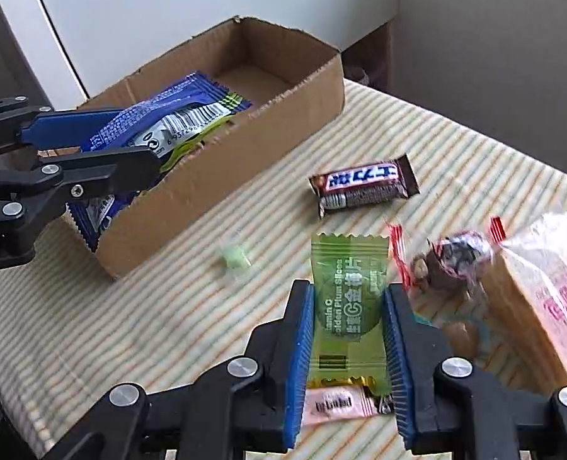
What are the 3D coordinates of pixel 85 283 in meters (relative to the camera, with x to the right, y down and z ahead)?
(-0.164, 0.046, 0.289)

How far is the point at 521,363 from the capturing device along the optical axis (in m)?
0.19

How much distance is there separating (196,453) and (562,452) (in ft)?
0.22

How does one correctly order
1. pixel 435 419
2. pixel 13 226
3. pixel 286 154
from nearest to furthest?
pixel 435 419 → pixel 13 226 → pixel 286 154

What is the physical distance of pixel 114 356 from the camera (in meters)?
0.25

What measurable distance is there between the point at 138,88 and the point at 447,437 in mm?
392

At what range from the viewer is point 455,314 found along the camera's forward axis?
0.22 metres

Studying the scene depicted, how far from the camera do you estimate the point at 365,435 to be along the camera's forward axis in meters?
0.19

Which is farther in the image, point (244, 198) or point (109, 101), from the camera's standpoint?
point (109, 101)

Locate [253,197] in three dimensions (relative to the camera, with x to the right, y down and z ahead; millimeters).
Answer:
(-24, -25, 306)

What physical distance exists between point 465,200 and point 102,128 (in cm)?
24.4

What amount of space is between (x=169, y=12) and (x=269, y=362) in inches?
16.88

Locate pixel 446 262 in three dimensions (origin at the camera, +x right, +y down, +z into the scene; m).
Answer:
(0.095, 0.020, 0.213)

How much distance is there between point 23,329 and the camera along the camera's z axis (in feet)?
0.90

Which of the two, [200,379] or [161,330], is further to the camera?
[161,330]

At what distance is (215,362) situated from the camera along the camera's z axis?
233mm

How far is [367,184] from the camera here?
0.27 m

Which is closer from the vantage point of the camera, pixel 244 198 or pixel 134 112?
pixel 134 112

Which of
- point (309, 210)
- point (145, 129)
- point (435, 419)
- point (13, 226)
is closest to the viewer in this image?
point (435, 419)

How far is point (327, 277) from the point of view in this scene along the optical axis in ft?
0.39

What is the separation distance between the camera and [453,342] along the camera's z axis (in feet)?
0.65

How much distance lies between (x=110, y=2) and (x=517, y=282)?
1.423 feet

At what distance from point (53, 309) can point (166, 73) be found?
0.25 meters
